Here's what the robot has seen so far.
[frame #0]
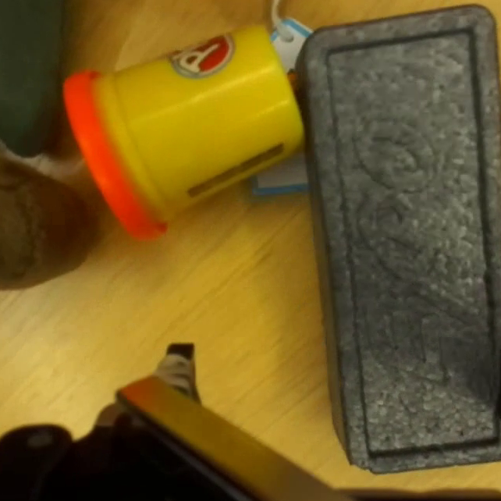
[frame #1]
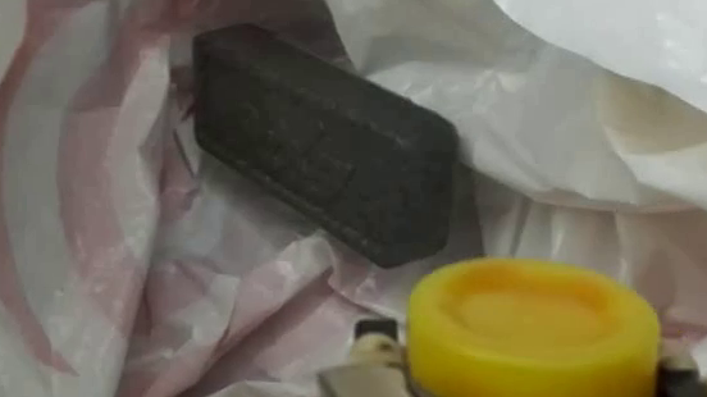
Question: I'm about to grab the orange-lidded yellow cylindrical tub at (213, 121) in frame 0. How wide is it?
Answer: 0.038 m.

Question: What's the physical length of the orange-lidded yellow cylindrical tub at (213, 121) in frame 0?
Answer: 0.055 m.

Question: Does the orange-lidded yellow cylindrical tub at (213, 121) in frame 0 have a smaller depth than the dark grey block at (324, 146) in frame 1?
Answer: Yes.

